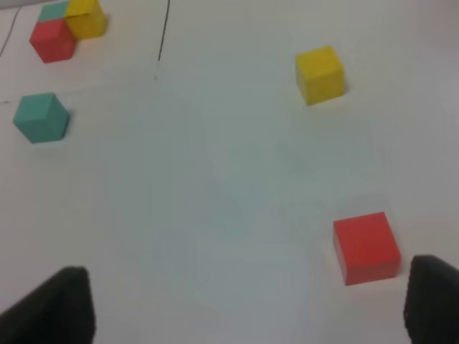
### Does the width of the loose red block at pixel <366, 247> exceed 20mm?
yes

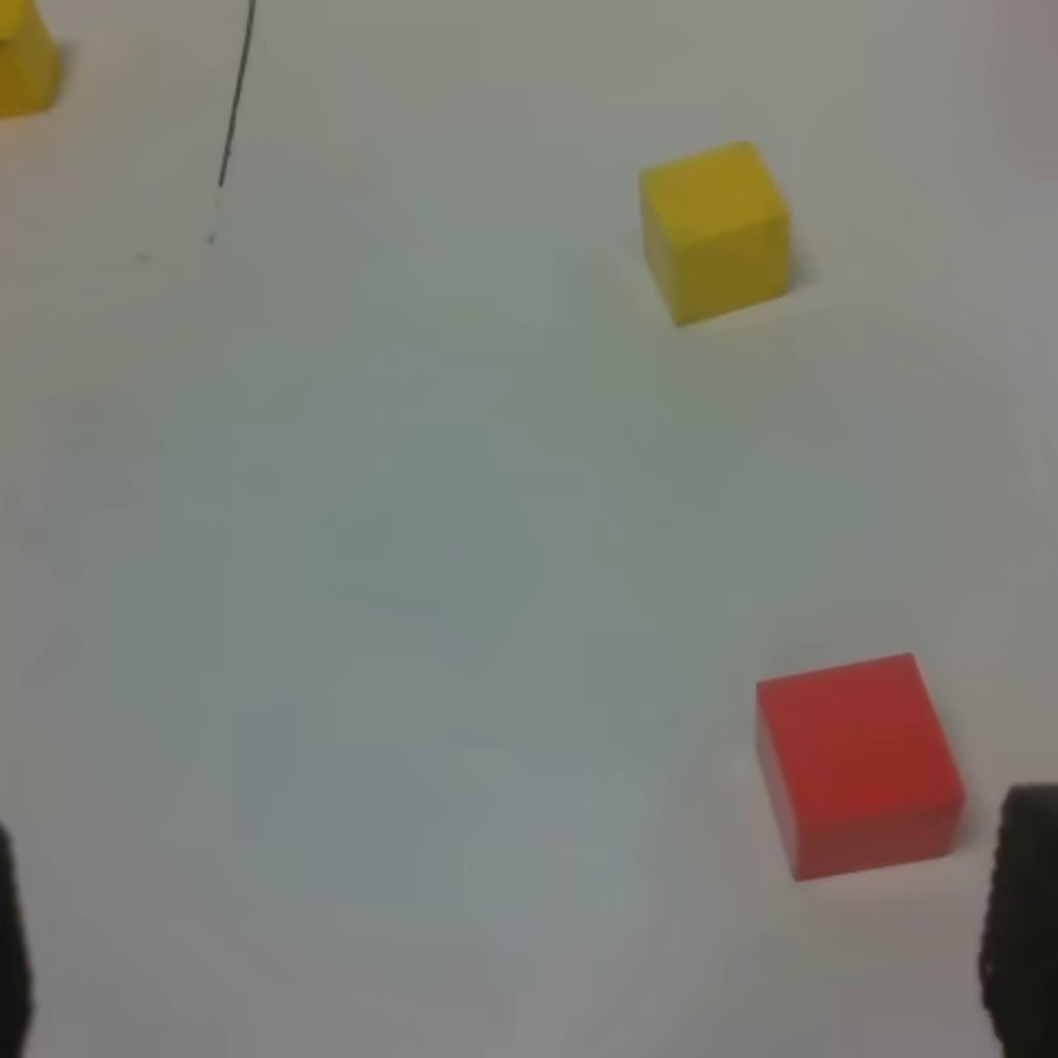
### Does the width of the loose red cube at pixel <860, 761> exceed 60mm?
no

